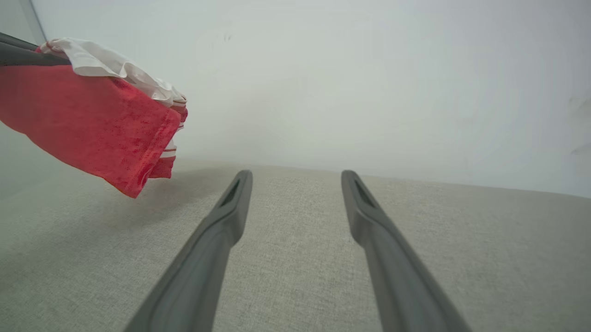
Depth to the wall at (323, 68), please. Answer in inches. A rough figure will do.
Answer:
19 in
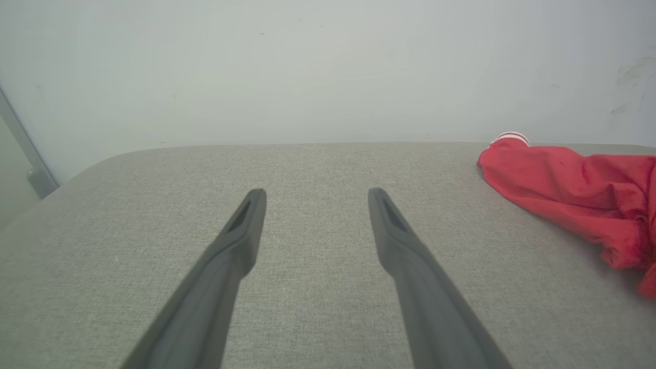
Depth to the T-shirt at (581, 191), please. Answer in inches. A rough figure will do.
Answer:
9 in
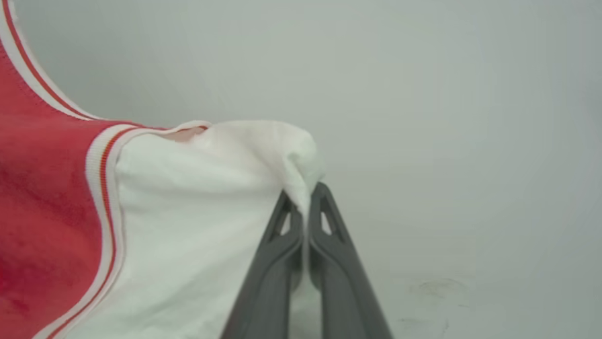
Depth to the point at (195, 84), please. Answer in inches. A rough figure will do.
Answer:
18 in
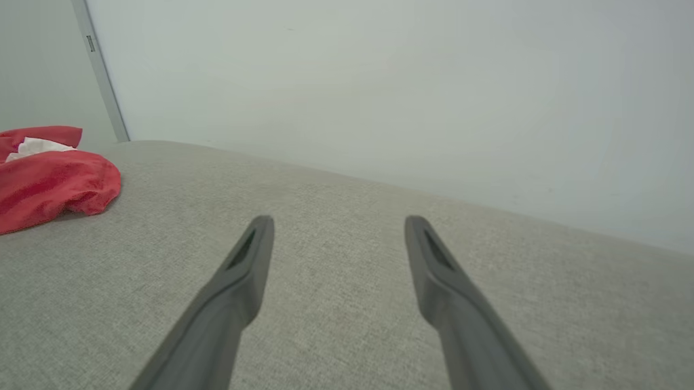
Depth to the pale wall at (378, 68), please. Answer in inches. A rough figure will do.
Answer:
20 in
